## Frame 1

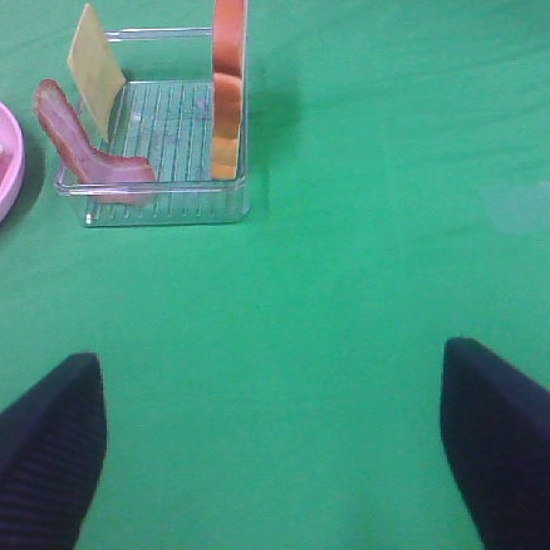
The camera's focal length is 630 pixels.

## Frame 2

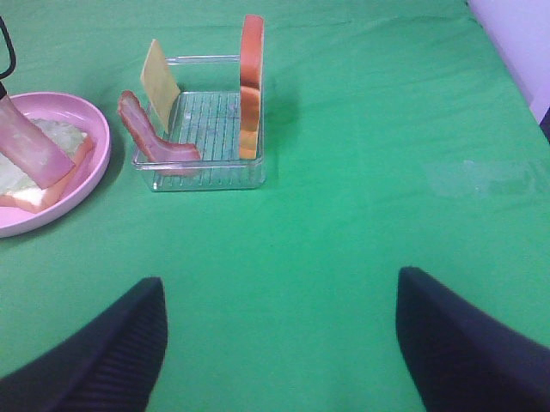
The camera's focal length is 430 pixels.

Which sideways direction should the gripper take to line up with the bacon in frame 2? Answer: left
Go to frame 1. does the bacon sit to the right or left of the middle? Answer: left
